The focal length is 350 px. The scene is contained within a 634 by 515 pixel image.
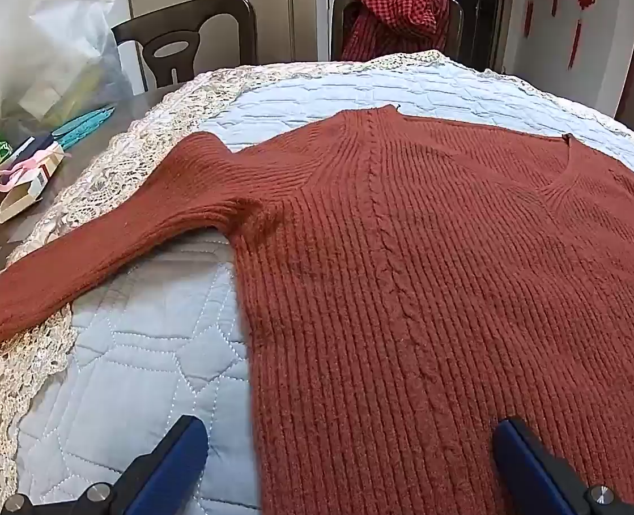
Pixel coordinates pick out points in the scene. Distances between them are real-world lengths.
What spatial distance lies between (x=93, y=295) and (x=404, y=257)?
0.521ft

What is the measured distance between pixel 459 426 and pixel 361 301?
6.0 centimetres

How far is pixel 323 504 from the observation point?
80mm

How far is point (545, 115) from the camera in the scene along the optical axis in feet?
1.160

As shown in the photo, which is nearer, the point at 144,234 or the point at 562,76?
the point at 144,234

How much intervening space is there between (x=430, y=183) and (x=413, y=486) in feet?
0.545

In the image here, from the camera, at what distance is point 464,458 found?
8.6 cm

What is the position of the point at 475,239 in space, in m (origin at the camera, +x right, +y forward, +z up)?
(0.077, 0.161, 0.011)

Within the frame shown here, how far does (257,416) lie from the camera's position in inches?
4.10

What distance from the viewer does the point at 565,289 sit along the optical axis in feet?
0.441

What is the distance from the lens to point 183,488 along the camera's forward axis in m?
0.080

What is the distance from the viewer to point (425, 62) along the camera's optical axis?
47.2 centimetres

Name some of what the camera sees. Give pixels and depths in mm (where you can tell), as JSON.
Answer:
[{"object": "light blue quilted cover", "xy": [149, 348], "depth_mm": 133}, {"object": "rust-red knitted sweater", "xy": [438, 291], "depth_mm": 137}, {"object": "red checked cloth", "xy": [399, 19]}]

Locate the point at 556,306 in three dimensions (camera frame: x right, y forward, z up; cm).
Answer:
(10.5, 12.7, -1.7)

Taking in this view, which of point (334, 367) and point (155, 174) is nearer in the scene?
point (334, 367)

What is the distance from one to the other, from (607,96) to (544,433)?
8.305 ft

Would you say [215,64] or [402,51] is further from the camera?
[402,51]

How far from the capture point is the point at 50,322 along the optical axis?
0.150 meters
